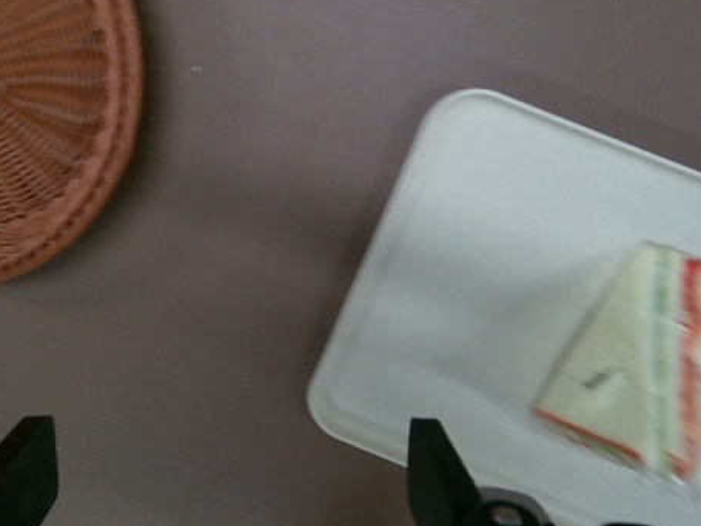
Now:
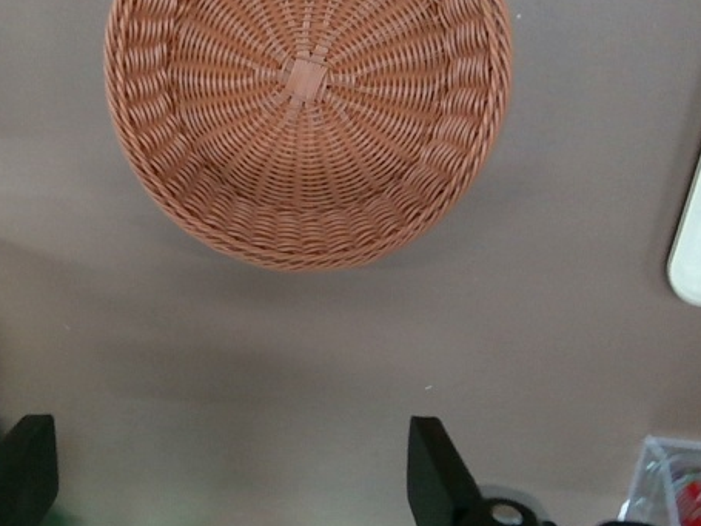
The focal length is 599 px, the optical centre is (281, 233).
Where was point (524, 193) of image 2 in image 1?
[177, 263]
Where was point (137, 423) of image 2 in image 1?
out of view
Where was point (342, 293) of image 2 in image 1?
out of view
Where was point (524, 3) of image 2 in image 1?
[202, 54]
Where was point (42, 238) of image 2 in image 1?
out of view
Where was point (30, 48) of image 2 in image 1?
out of view
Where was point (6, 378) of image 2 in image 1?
out of view
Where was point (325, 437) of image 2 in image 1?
out of view
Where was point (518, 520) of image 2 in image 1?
on the gripper
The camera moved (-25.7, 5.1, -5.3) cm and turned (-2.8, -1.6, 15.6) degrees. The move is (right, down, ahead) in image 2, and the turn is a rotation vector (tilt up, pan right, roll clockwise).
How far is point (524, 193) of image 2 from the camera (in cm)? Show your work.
In image 1: (177, 263)
Lens distortion: small
Corrected for the turn = (177, 263) rotated by (2.8, 1.6, -15.6) degrees = (202, 258)
Disparity in x = 202 − 524 = -322 px
Pixels from centre = 202 − 281 = -79 px
Depth = (focal length × move right − pixels from centre × move ahead) ÷ disparity = (599 × (-25.7) − (-79) × (-5.3)) ÷ (-322) = (-15394.3 − 418.7) ÷ (-322) = -15813 ÷ (-322) = 49.1 cm
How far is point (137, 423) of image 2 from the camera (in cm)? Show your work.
In image 1: out of view, so can't triangulate
Depth ≈ 60.0 cm
